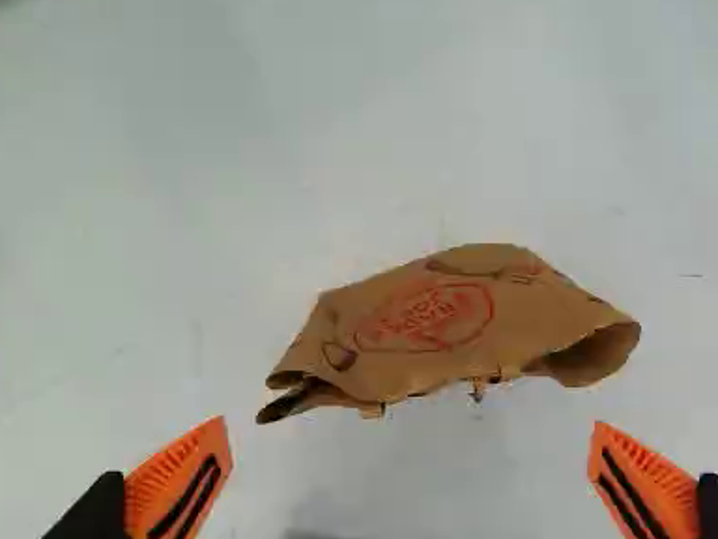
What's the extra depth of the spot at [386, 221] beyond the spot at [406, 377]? 316 millimetres
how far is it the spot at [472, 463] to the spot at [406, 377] 372 millimetres
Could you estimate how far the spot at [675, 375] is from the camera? 660 millimetres
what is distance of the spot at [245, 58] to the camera 796 millimetres
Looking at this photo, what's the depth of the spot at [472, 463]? 696 millimetres
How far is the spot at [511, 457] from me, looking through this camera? 688 millimetres
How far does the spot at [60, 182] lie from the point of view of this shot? 818 millimetres
